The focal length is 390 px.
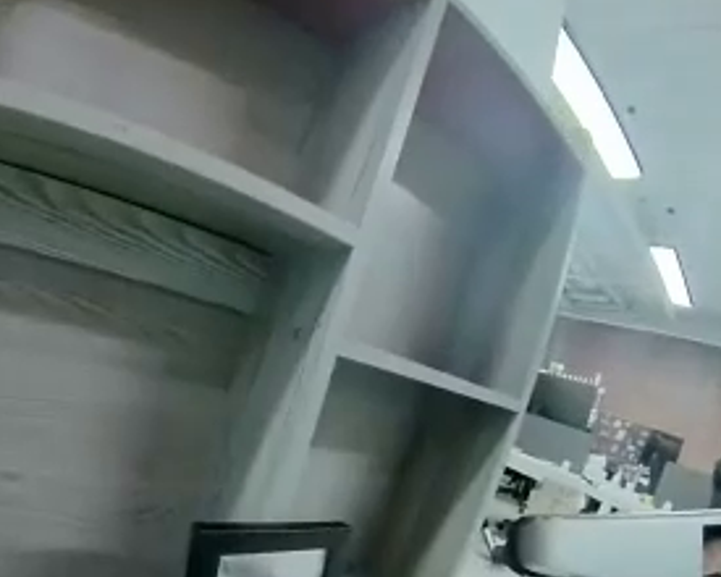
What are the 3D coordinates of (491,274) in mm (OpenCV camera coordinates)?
(161, -22, 493)

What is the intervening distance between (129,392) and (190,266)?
0.378 ft

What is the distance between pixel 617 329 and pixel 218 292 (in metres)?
5.700

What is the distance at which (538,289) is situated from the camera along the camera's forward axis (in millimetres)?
435

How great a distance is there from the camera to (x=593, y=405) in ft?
7.135

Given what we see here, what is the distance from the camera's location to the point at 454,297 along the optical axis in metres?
0.512

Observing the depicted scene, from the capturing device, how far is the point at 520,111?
392mm

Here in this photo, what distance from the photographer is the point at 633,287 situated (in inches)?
169.33

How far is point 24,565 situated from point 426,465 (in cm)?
44.5

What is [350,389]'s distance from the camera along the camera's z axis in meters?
0.424

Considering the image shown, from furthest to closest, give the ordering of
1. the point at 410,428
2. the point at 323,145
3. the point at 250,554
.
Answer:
the point at 410,428 > the point at 323,145 > the point at 250,554

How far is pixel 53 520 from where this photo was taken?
0.775ft

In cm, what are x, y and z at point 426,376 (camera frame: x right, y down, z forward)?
(5.1, 6.6, 29.8)

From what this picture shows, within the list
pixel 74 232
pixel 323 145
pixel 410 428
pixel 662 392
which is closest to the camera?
pixel 74 232

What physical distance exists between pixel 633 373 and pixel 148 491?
18.164 ft

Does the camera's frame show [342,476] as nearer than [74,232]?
No

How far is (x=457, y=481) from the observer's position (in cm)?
41.0

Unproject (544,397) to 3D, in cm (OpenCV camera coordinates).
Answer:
(122.2, 66.3, 243.5)

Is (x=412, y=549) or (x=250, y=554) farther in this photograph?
(x=412, y=549)

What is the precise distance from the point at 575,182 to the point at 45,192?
19.75 inches

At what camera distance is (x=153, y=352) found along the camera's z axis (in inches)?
11.81

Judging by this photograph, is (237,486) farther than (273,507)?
Yes

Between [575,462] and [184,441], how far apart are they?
7.999ft
